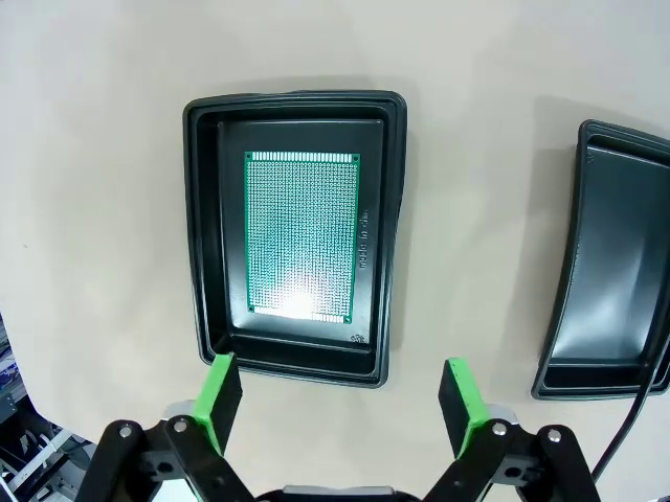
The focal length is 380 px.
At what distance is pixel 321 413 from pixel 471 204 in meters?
0.205

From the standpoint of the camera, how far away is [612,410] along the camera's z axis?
251 millimetres

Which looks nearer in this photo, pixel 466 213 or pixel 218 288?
pixel 466 213

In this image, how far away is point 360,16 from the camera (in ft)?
0.682

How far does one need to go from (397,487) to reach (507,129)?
1.058ft

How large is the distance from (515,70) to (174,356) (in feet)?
1.158

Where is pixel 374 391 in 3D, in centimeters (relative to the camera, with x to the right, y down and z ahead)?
(3.2, 10.2, 28.3)

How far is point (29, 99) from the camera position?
0.267 metres

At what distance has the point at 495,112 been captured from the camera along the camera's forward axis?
0.211m

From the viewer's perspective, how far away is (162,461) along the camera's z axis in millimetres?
97

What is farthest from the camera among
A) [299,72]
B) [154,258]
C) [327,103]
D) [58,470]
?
[58,470]

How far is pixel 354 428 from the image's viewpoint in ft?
0.975

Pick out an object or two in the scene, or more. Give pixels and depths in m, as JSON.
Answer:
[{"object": "BCB", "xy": [305, 232], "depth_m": 0.255}]

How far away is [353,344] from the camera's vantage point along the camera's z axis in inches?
10.73

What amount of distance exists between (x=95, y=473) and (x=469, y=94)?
0.263 meters

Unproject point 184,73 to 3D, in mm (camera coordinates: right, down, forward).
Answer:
(-110, -140, 238)

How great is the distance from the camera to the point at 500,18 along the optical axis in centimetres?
19.1

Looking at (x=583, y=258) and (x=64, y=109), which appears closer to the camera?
(x=583, y=258)
